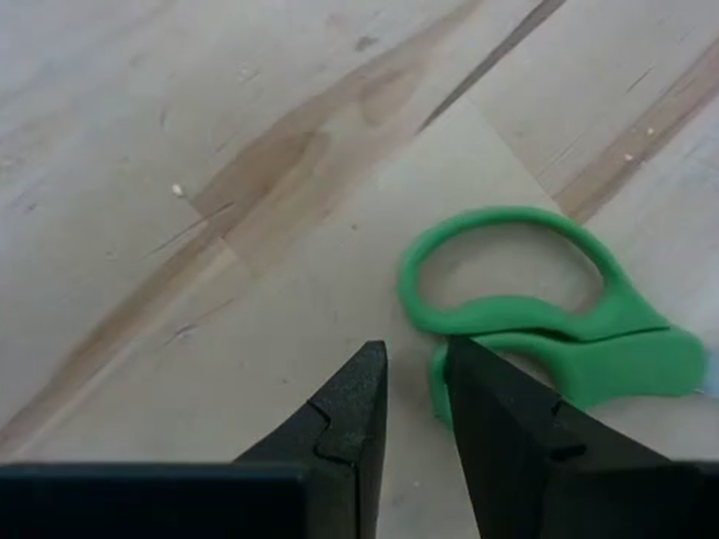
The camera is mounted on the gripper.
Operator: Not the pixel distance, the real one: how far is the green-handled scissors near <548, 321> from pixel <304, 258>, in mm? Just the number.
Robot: 58
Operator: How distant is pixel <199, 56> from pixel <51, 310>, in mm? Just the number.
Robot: 62
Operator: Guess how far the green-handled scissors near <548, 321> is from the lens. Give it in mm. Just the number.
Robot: 112
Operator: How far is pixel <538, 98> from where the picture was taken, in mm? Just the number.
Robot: 113
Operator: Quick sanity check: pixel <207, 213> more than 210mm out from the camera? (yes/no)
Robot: no
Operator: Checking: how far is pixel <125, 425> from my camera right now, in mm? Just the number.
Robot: 106
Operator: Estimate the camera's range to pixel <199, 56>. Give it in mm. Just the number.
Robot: 104
